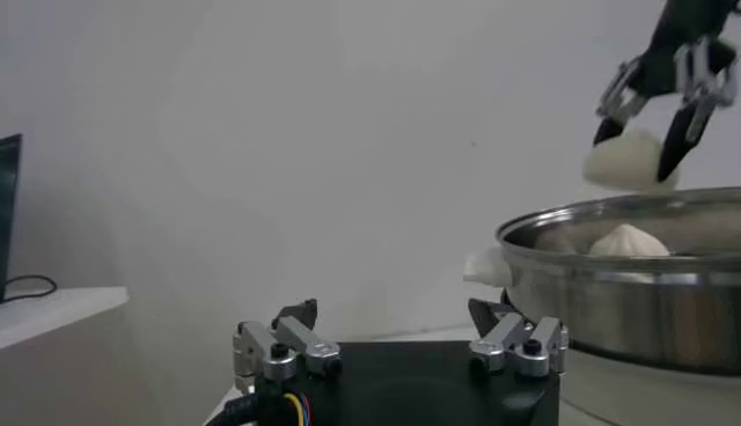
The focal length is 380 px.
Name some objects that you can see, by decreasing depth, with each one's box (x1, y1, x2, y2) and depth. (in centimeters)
- black monitor: [0, 134, 22, 303]; 59.8 cm
- stainless steel steamer pot: [494, 188, 741, 375]; 22.7 cm

